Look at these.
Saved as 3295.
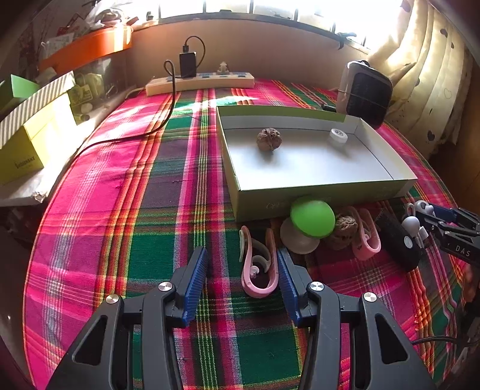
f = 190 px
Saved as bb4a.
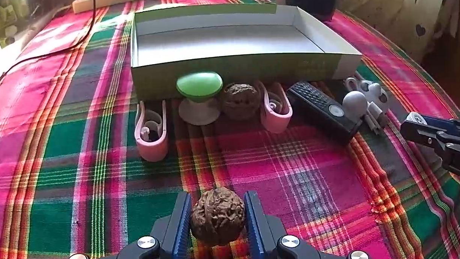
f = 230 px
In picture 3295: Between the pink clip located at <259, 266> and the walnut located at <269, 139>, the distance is 13.1 centimeters.
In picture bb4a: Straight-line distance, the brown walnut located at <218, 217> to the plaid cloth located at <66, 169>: 11.9 centimeters.
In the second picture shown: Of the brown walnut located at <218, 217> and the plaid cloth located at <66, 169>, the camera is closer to the brown walnut.
